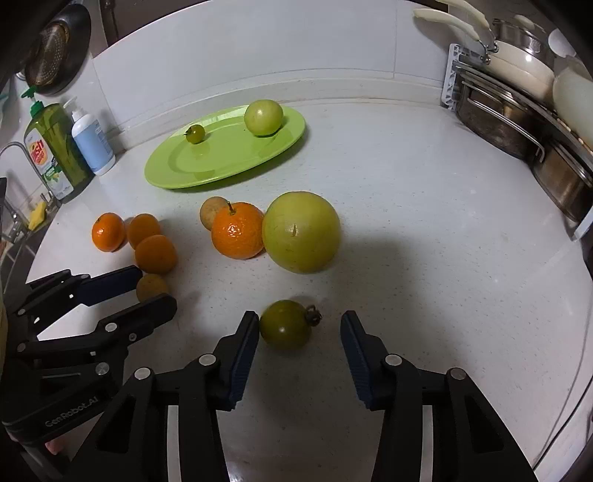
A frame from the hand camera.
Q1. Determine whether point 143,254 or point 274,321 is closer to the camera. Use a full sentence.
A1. In the comparison between point 143,254 and point 274,321, the closer to the camera is point 274,321.

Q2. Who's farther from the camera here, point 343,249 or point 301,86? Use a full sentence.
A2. Out of point 343,249 and point 301,86, the one further from the camera is point 301,86.

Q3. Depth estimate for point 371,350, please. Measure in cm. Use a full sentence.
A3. The photo places point 371,350 at a depth of 8.1 cm.

